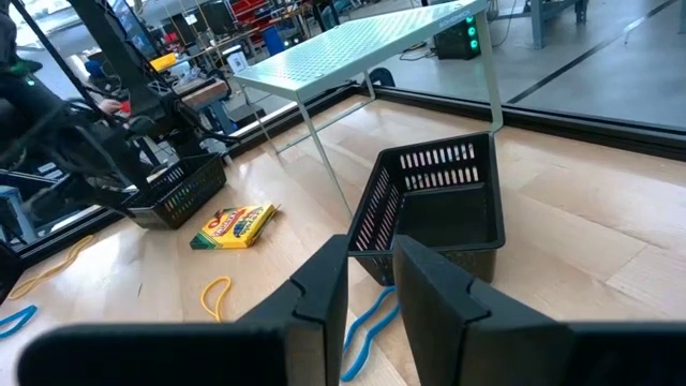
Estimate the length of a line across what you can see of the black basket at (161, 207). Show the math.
Real size ≈ 16.2 cm
Opposite edges: (138, 224), (221, 161)
Size in pixels = sqrt((221 - 138)^2 + (224 - 161)^2) = 104 px
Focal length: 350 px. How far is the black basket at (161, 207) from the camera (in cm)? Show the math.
Depth = focal length * real size / size in pixels = 350 * 16.2 / 104 = 54.5 cm
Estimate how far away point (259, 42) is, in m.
3.538
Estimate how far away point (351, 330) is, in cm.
26.1
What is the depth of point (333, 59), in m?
0.354
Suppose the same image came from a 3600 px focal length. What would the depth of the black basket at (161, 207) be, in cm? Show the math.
Depth = focal length * real size / size in pixels = 3600 * 16.2 / 104 = 560.8 cm
